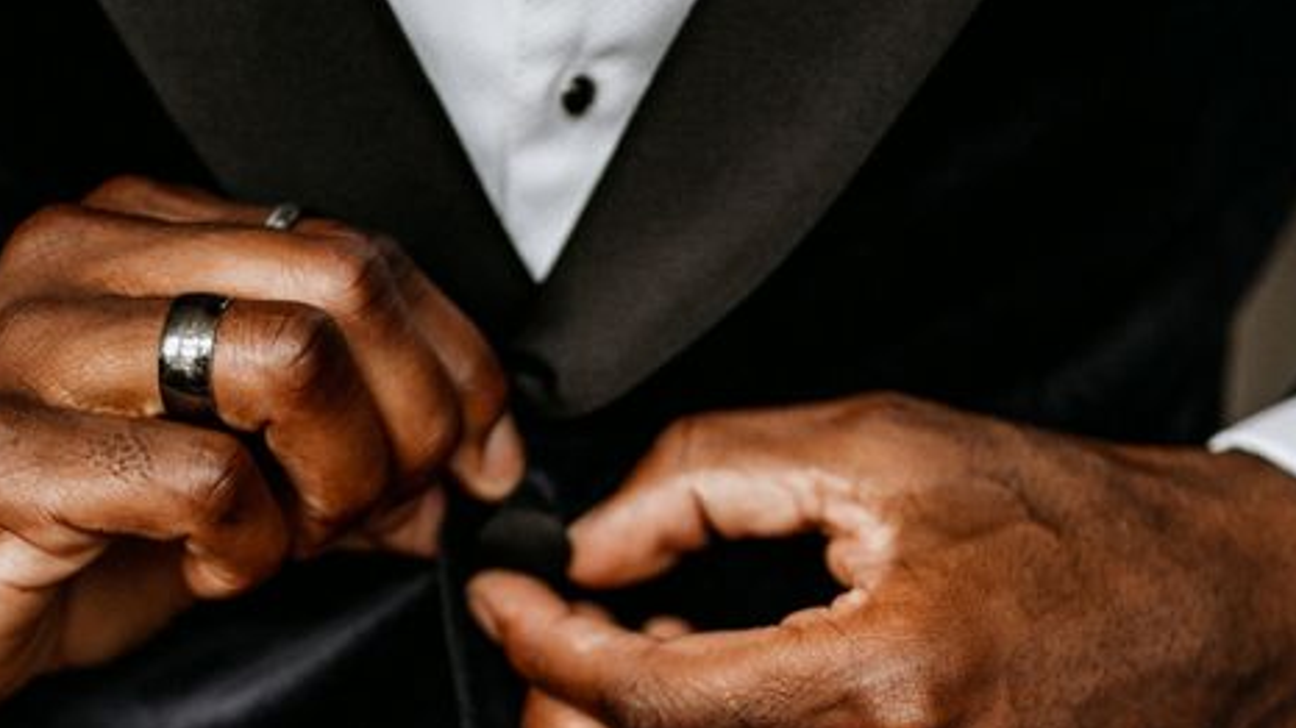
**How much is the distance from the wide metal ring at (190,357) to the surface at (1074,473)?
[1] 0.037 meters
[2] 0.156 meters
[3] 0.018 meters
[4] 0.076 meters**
[2]

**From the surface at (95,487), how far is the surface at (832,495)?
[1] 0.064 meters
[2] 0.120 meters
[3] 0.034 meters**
[2]

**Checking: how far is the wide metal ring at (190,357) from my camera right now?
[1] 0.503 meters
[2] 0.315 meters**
[1]

